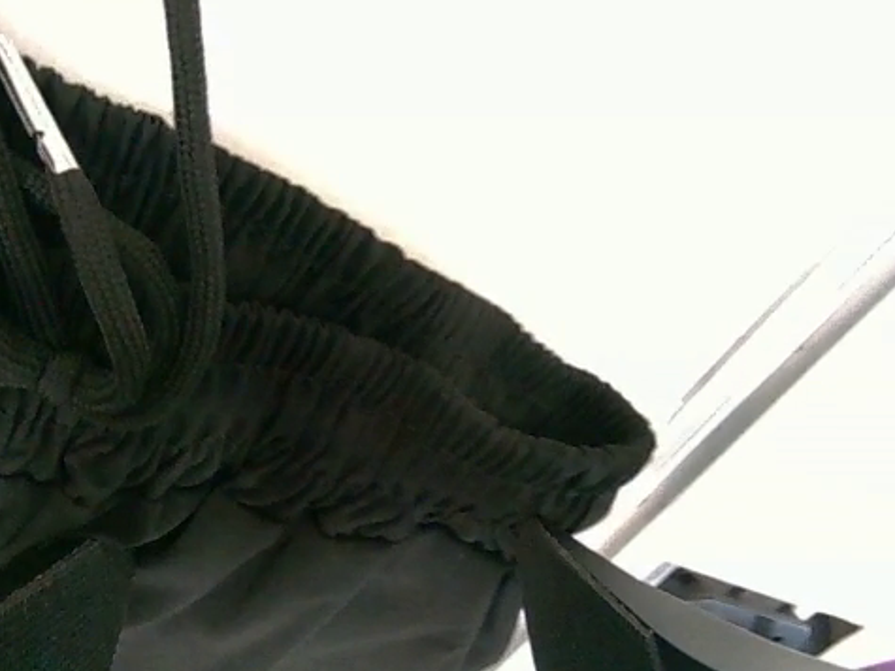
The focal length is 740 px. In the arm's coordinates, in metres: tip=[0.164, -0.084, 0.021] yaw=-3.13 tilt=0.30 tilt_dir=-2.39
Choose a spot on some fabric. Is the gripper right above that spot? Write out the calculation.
Fabric: pixel (319, 507)
Spot straight below the gripper: (321, 528)
Gap right in the image ≈ -0.001 m
Gap up in the image ≈ 0.010 m
Image right, in the arm's axes = (cos(yaw), sin(yaw)) = (cos(-3.13), sin(-3.13)) = (-1.000, -0.012)
Image up, in the arm's axes = (-sin(yaw), cos(yaw)) = (0.012, -1.000)
Move = gap right × image right + gap up × image up = -0.001 × (-1.000, -0.012) + 0.010 × (0.012, -1.000) = (0.001, -0.010) m
Target = tip + move = (0.164, -0.084) + (0.001, -0.010) = (0.165, -0.094) m
Length of the move = √(0.001² + (-0.010)²) = 0.010 m
Lined up (within 0.02 m)? 0.010 < 0.02, so yes
